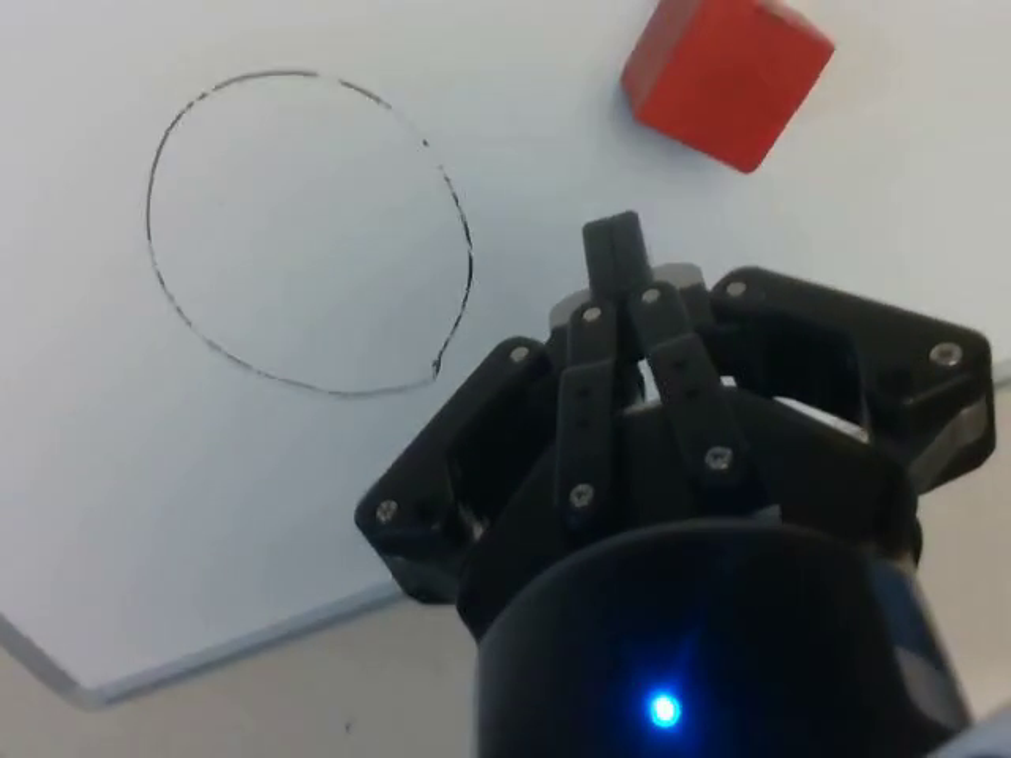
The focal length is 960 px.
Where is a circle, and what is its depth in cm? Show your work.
Position in the image: (307, 221)
Edge pixels: (148, 190), (473, 271)
Span in the image = sqrt((473 - 148)^2 + (271 - 190)^2) = 335 px
Real span ≈ 13.6 cm
Distance = focal length * real span / span in the image = 960 * 13.6 / 335 = 39.0 cm
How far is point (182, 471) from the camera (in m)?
0.480
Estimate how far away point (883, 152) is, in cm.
38.5
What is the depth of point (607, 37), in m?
0.359
